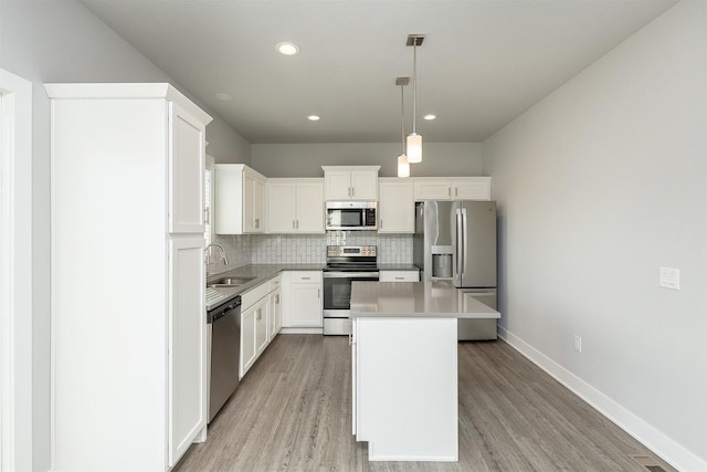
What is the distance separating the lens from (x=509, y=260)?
4.31 metres

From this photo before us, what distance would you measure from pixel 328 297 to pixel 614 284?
3057mm

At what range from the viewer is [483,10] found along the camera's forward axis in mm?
2117

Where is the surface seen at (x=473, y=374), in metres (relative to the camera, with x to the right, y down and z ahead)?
(1.13, 1.30, 3.36)

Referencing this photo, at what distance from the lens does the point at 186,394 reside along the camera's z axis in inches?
80.1

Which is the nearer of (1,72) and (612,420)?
(1,72)

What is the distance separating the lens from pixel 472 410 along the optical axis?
268cm

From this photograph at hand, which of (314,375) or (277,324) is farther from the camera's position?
(277,324)

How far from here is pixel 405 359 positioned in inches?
82.7

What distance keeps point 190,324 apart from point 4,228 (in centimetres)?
96

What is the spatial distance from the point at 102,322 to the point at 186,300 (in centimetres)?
40

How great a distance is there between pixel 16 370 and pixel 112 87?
55.2 inches

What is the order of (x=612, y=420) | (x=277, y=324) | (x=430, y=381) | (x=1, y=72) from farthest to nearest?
1. (x=277, y=324)
2. (x=612, y=420)
3. (x=430, y=381)
4. (x=1, y=72)

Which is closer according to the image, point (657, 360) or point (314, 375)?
point (657, 360)

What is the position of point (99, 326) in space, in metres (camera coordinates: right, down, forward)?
(-1.29, 0.46, 1.82)

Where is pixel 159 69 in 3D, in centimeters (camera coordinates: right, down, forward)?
(-154, -132, 283)

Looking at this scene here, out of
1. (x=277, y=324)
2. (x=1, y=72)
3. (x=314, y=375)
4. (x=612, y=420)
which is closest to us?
(x=1, y=72)

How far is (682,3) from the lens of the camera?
2018mm

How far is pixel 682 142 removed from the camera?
6.72 ft

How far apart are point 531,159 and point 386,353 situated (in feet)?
9.28

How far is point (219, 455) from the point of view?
7.05 feet

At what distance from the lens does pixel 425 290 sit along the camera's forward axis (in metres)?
2.82

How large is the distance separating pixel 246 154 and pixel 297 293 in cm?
213
